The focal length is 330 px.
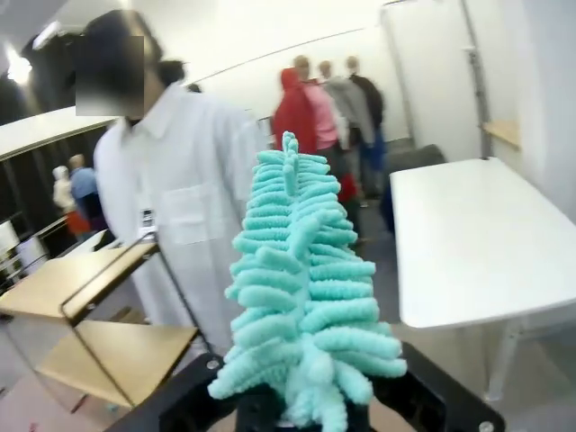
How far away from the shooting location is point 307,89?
2229mm

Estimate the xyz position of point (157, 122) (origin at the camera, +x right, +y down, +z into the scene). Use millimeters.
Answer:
(-294, -229, 669)

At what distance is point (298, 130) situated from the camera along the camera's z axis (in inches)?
87.77

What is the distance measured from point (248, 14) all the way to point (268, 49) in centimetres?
67.9

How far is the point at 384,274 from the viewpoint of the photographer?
2167 mm

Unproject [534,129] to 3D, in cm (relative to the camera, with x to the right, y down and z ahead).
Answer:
(105.5, -40.8, 106.3)

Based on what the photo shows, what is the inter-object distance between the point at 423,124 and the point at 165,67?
3.219 metres

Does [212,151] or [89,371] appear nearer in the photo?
[89,371]

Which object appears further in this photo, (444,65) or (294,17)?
(294,17)

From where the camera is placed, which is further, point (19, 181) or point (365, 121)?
point (19, 181)

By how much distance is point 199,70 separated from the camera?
195.99 inches

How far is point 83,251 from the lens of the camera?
2.018 meters

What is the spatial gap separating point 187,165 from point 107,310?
9.256 feet

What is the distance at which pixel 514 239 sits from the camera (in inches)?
30.42

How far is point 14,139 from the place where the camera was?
4598mm

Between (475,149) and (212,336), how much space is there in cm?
347.6

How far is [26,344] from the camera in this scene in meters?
2.689

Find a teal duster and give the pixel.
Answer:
[302,297]
